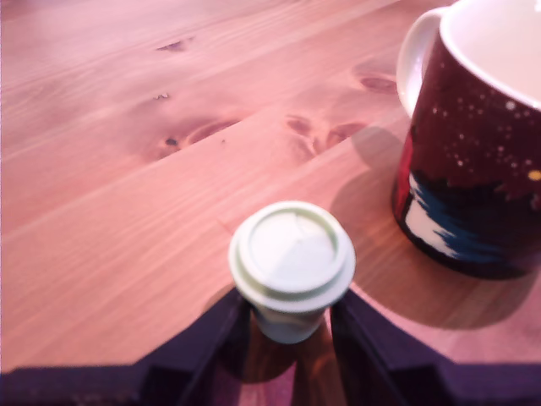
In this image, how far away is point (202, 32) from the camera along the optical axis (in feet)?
0.89

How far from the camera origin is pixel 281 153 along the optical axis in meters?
0.20

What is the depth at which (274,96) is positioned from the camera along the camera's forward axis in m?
0.23

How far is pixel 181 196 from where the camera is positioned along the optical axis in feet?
0.57

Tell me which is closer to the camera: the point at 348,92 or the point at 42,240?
the point at 42,240

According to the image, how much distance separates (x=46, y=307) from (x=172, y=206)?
60 mm

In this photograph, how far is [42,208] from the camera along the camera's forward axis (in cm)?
16.5

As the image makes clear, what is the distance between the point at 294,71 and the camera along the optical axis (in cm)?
24.5

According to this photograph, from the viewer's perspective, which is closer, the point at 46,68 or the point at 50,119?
the point at 50,119

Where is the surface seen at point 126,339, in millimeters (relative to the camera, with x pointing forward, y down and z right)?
(131, 46, -50)

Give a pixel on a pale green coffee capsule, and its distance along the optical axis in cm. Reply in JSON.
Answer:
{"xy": [291, 267], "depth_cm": 10.1}

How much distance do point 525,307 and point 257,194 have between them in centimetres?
11.6

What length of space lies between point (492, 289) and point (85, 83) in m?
0.23

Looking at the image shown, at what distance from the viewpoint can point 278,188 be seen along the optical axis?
0.18m

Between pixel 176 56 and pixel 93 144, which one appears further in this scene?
pixel 176 56

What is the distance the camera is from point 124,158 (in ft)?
0.61

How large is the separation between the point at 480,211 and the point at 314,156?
0.09m

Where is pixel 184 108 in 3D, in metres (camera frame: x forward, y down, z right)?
(0.215, -0.055, -0.050)
